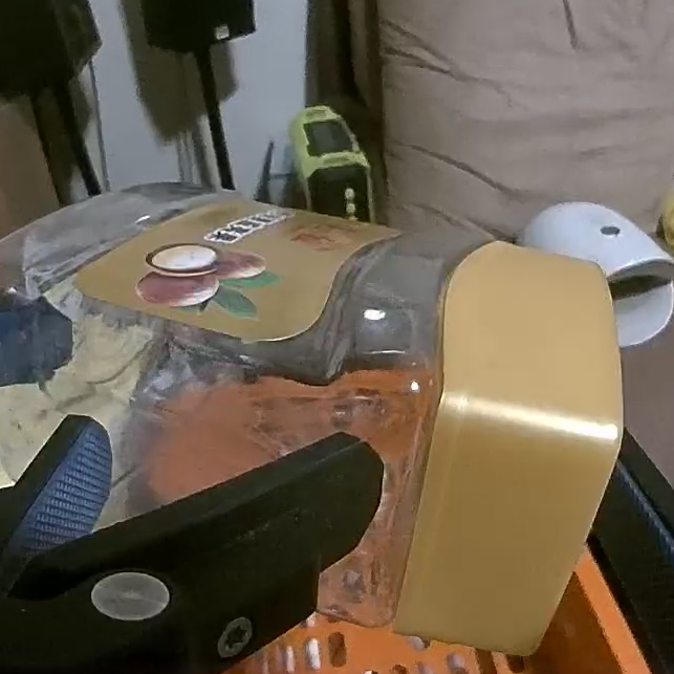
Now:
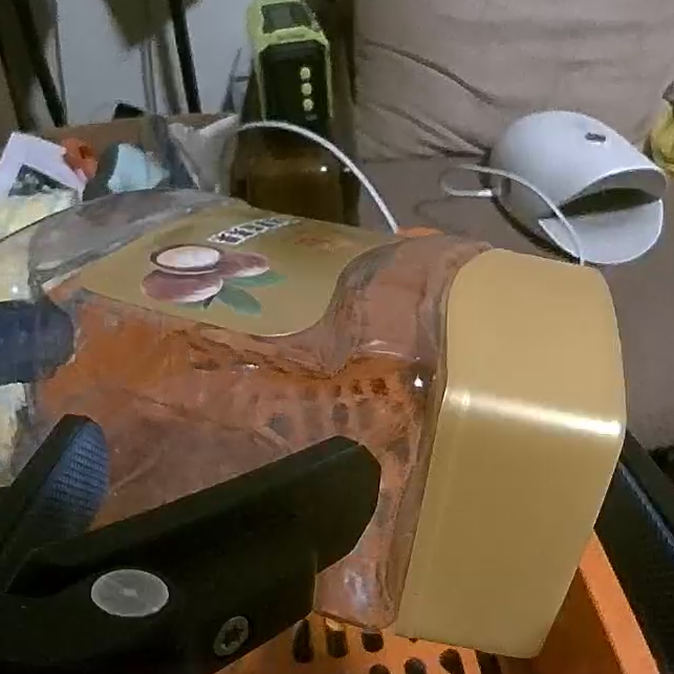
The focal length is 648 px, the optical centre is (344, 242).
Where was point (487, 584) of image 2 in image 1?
moved
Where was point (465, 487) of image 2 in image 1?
moved
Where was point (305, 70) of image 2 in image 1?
[349, 191]
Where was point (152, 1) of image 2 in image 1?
[189, 101]
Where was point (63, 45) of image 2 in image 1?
[105, 143]
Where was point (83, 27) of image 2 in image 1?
[123, 126]
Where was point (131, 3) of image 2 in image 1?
[169, 104]
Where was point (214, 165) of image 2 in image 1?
hidden
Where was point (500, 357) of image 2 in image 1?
moved
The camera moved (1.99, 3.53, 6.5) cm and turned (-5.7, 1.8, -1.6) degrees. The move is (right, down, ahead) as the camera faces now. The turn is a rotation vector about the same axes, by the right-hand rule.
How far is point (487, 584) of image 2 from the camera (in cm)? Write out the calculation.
Match in image 1: it moved, so can't triangulate
Estimated depth ≈ 9.3 cm
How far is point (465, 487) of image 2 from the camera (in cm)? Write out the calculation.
Match in image 1: it moved, so can't triangulate
Estimated depth ≈ 8.9 cm
